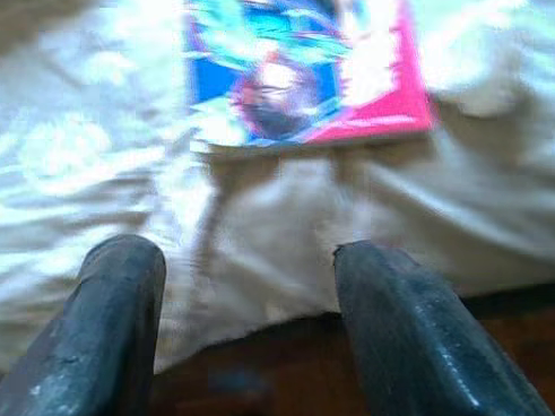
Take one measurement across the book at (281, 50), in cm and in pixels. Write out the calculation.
Actual span ≈ 15.0 cm
Endpoints: (187, 58), (412, 41)
Span in pixels = √((412 - 187)² + (58 - 41)²) = 226 px
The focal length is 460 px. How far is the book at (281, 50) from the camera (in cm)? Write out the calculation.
Distance from the camera = focal length · actual span / span in pixels = 460 · 15.0 / 226 = 30.5 cm
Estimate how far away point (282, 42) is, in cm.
30.9
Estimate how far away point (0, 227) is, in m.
0.332
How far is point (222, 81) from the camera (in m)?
0.304
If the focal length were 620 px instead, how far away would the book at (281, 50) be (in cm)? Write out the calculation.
Distance from the camera = focal length · actual span / span in pixels = 620 · 15.0 / 226 = 41.2 cm
